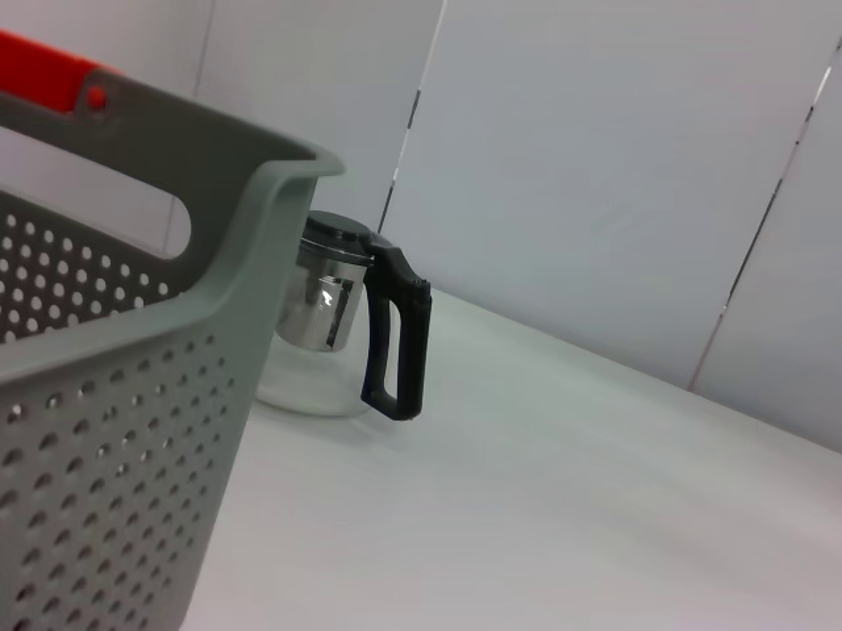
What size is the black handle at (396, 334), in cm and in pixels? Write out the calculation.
Real size ≈ 10.9 cm
Opposite edges: (395, 420), (399, 249)
Size in pixels = √((399 - 395)² + (420 - 249)²) = 171 px
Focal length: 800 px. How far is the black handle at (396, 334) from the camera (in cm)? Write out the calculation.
Depth = focal length × real size / size in pixels = 800 × 10.9 / 171 = 51.0 cm
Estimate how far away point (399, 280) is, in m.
0.48
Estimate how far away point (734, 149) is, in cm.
80.6
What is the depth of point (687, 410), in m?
0.77
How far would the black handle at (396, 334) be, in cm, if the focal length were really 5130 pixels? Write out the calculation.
Depth = focal length × real size / size in pixels = 5130 × 10.9 / 171 = 327.0 cm
